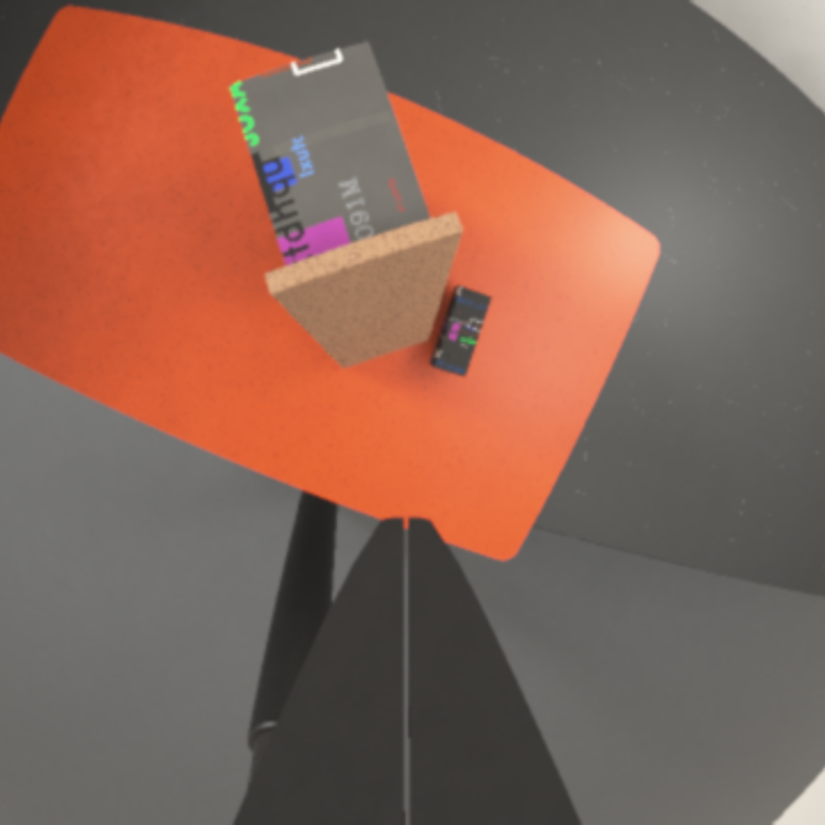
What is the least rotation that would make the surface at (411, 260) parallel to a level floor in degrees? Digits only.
74
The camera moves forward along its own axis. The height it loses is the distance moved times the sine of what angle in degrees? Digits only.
75
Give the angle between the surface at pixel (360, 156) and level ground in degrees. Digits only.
0
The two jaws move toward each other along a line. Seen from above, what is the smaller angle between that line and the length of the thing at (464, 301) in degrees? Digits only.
72
